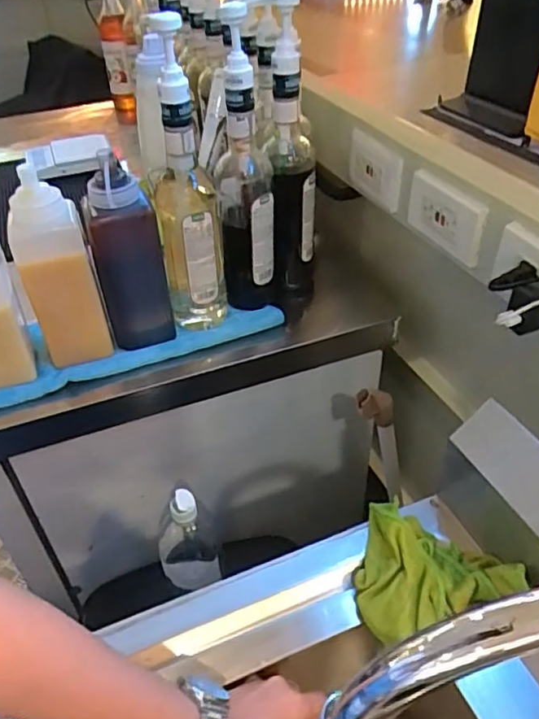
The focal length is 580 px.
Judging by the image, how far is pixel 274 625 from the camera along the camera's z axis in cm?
48.0

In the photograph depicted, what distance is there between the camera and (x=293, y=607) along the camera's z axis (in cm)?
49.1

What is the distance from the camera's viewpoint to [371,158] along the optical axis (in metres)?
0.760

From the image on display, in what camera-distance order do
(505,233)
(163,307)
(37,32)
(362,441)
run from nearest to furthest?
1. (505,233)
2. (163,307)
3. (362,441)
4. (37,32)

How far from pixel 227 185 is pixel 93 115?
1.193 m

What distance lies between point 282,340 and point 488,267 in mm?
273

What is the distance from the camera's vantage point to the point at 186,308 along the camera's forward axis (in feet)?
2.626

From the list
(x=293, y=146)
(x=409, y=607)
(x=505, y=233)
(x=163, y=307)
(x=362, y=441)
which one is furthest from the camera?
(x=362, y=441)

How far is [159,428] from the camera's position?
762 millimetres

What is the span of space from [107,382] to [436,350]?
1.701 ft

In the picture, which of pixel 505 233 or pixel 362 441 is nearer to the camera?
pixel 505 233

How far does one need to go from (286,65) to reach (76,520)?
0.660m

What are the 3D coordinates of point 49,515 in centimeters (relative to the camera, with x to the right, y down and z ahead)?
(-30.4, 21.5, 78.9)

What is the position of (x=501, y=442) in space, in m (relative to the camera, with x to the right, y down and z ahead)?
(0.194, 0.070, 0.488)

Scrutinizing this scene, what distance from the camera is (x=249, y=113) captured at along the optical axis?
25.46 inches

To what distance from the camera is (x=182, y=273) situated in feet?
2.523

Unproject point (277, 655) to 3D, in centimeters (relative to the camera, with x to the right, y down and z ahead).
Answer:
(0.6, 23.7, 46.4)

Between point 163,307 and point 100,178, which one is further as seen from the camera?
point 163,307

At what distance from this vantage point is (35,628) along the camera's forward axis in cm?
33.3

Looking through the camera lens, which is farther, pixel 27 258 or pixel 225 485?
pixel 225 485

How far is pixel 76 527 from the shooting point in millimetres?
826

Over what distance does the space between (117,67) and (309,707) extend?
1.487m

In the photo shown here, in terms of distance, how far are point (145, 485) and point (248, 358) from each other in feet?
0.819
